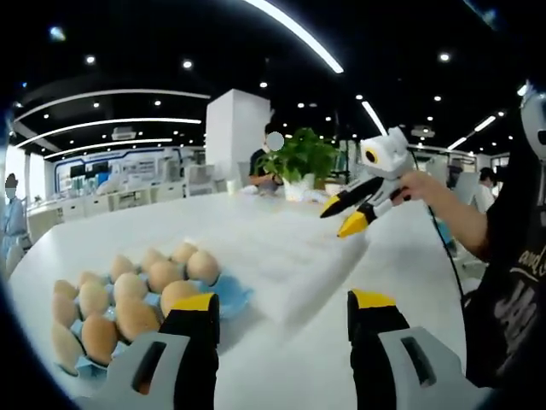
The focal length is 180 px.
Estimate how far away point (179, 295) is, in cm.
11.7
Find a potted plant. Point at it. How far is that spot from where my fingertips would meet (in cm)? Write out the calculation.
Where the fingertips would meet: pixel (275, 279), depth ≈ 12.4 cm
Potted plant: pixel (304, 161), depth ≈ 71.9 cm
Forward = object depth − fingertip depth = 71.9 − 12.4 = 59.5 cm
Right of the fingertips ≈ 10.5 cm
Down from the fingertips ≈ -24.4 cm
Straight-line distance = √(forward² + right² + down²) = √(59.5² + 10.5² + (-24.4)²) = 65.2 cm
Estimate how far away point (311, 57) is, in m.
2.306
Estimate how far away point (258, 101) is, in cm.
352.0
